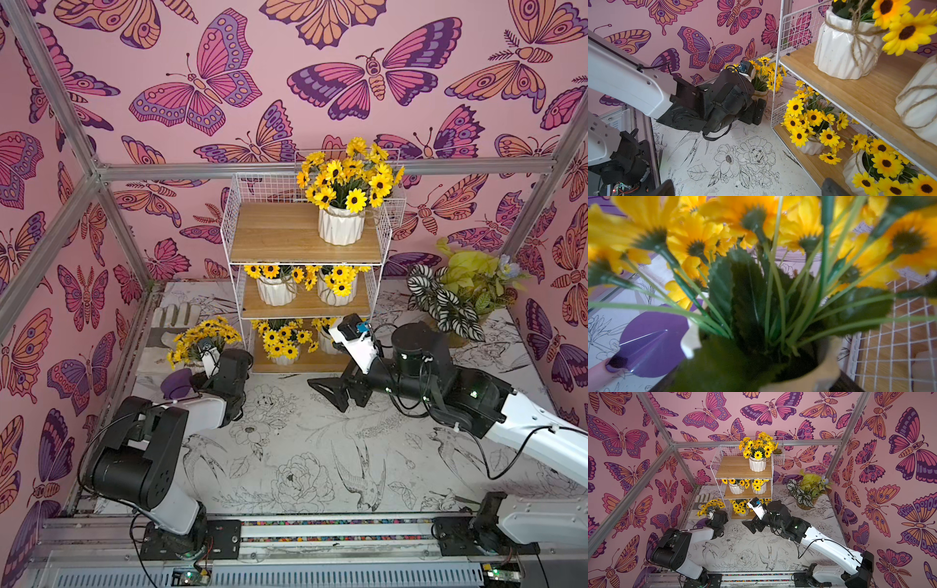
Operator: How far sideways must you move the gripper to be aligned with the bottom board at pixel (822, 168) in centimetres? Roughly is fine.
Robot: right 19
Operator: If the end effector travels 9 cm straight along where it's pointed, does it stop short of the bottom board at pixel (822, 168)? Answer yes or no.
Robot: yes
